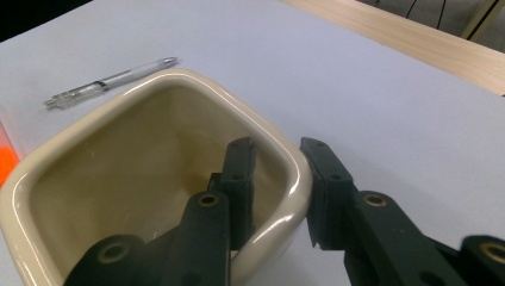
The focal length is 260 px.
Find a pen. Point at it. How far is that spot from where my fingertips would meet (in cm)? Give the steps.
Where the fingertips would meet: pixel (272, 157), depth ≈ 11.2 cm
Pen: pixel (66, 99), depth ≈ 27.5 cm
Ahead = object depth − fingertip depth = 27.5 − 11.2 = 16.3 cm
Right of the fingertips ≈ -20.8 cm
Down from the fingertips ≈ -5.3 cm
Straight-line distance = √(ahead² + right² + down²) = √(16.3² + (-20.8)² + (-5.3)²) = 27.0 cm
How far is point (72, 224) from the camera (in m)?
0.084
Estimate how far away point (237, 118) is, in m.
0.086
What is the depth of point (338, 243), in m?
0.075
